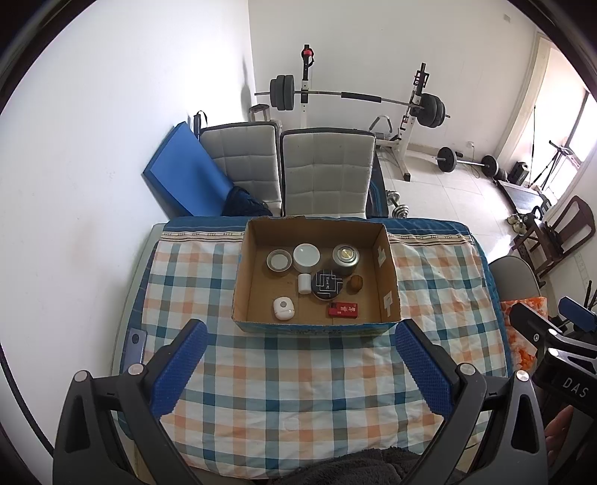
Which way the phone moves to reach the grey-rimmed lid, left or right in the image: right.
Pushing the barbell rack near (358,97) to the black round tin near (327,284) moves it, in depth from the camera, closer
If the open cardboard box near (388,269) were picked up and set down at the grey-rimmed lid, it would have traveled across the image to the left.
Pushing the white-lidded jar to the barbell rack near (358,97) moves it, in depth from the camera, farther
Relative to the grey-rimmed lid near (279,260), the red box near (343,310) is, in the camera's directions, 0.15 metres to the right, 0.11 metres down and 0.06 metres back.
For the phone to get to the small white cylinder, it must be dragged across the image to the right.
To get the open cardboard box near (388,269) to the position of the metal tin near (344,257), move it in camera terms 0.09 metres to the left, 0.03 metres up and 0.04 metres forward.
